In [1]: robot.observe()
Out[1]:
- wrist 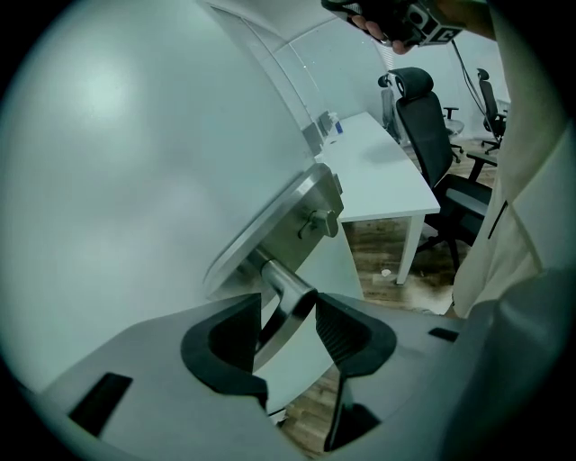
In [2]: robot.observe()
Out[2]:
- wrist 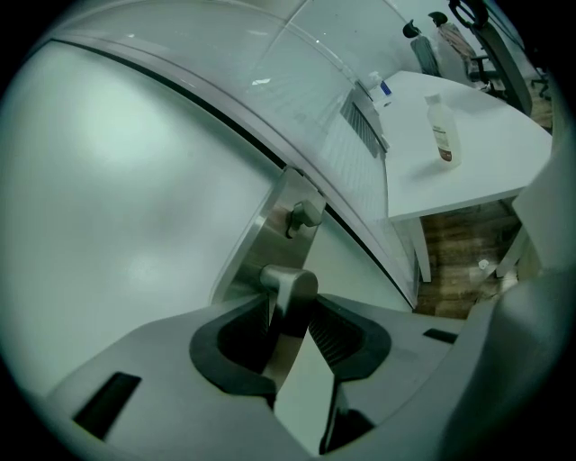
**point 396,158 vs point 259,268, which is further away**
Point 396,158

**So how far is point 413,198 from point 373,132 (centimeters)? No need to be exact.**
29 centimeters

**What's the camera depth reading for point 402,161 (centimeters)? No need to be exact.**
35 centimeters

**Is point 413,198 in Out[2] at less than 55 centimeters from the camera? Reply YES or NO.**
YES

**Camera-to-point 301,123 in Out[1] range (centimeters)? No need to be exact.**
91 centimeters

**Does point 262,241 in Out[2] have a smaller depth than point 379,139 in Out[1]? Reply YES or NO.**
YES

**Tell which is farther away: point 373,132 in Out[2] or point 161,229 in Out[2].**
Point 373,132 in Out[2]

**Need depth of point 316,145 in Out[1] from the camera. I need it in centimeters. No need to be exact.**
100 centimeters

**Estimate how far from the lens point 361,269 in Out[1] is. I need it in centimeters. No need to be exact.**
96 centimeters

